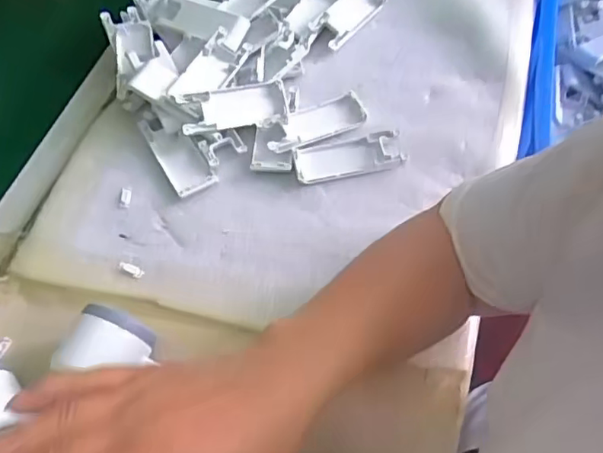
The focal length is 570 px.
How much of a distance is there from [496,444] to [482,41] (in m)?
0.453

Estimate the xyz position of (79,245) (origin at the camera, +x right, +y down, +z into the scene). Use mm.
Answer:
(-193, 16, 511)

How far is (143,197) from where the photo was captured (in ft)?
1.761

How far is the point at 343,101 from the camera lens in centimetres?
57.8

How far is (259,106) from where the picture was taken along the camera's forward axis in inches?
21.98

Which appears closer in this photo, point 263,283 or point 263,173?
point 263,283

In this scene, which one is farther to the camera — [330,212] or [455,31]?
[455,31]

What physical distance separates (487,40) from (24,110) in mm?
858

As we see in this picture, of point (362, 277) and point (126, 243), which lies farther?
point (126, 243)

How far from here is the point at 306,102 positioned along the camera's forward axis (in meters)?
0.576

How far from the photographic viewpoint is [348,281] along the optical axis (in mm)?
354

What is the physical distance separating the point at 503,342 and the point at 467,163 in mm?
169

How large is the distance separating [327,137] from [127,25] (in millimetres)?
259

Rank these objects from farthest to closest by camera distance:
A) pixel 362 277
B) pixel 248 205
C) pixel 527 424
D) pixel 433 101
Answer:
pixel 433 101 > pixel 248 205 > pixel 362 277 > pixel 527 424

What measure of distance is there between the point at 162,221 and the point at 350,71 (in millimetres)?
248

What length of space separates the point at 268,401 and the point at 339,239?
24.5cm

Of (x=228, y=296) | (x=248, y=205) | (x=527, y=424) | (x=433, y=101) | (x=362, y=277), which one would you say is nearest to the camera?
(x=527, y=424)

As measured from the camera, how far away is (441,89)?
0.590 m

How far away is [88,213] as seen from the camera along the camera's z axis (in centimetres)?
52.9

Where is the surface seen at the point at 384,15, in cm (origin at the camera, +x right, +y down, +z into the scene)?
(9.4, -24.0, 65.1)

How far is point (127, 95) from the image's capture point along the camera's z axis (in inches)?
22.37

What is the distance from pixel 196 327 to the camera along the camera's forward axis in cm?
46.8

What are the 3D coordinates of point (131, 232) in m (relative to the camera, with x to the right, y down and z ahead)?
(-0.151, 0.006, 0.521)
